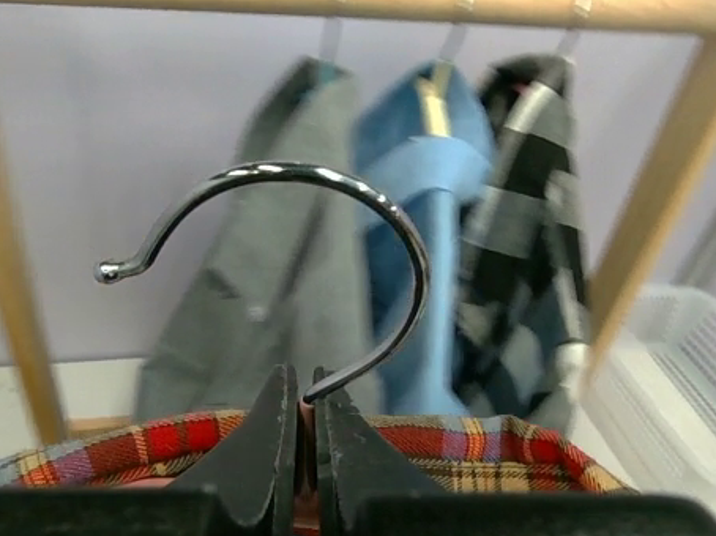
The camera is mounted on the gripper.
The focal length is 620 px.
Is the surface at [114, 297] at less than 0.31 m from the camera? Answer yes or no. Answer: no
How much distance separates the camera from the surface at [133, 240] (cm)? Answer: 71.9 cm
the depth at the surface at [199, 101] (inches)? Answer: 25.1 in
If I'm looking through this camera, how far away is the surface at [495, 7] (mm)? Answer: 383 mm
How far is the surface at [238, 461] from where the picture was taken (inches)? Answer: 3.4 in
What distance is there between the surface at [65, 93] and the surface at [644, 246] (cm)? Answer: 55.2 cm
